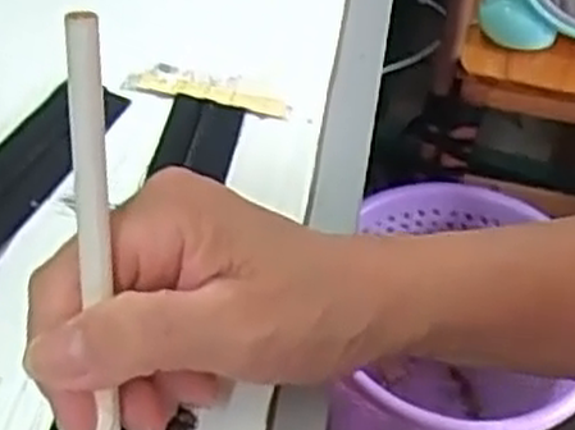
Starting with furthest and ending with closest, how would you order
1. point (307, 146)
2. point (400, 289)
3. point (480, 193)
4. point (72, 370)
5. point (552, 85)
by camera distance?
point (480, 193), point (552, 85), point (307, 146), point (400, 289), point (72, 370)

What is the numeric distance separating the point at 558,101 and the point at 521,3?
96mm

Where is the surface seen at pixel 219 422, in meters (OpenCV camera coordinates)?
(-0.022, 0.068, 0.326)

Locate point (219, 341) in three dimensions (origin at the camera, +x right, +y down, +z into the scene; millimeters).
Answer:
(-19, 35, 272)

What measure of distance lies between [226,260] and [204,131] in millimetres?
141

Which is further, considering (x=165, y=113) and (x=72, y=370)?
(x=165, y=113)

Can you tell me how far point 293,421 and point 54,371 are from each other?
0.300ft

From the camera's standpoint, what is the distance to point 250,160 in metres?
0.421

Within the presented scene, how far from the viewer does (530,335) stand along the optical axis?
1.133 ft

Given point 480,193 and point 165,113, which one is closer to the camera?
point 165,113

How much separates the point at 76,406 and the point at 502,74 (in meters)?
0.697

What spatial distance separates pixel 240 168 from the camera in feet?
1.389

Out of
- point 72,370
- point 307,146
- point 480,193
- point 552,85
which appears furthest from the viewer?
point 480,193

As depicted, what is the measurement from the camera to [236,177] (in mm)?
425

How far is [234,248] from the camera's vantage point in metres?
0.290

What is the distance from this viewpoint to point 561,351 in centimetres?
35.8

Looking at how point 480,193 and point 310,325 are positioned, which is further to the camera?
point 480,193

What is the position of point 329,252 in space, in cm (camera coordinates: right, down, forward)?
(1.3, 1.2, 31.2)

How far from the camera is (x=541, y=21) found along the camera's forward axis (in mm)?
905

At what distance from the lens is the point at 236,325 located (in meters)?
0.273

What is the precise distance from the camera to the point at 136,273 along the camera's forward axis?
0.939ft

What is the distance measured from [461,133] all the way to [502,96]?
0.063 metres

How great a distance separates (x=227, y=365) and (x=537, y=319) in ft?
0.402
